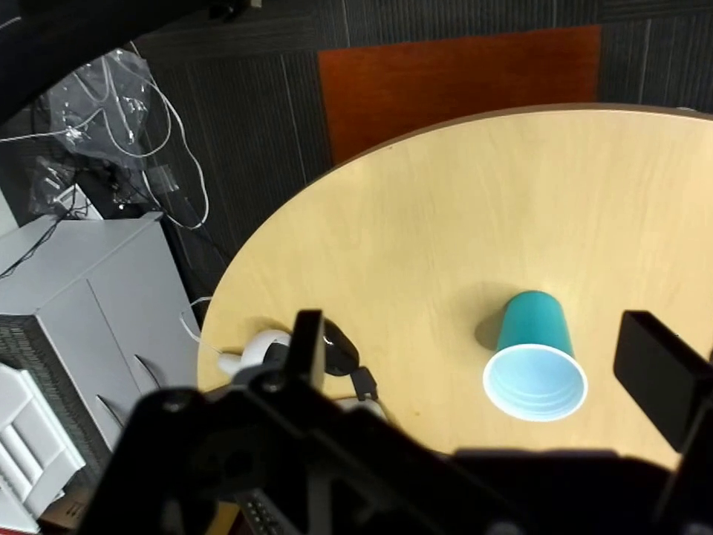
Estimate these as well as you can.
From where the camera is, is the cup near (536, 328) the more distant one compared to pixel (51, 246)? No.
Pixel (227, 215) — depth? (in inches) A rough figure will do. ~67 in.
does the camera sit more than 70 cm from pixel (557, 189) No.
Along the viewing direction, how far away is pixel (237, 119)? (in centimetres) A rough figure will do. ~153 cm.
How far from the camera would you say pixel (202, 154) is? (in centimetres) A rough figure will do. ~162 cm.
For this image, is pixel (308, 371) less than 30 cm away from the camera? Yes.
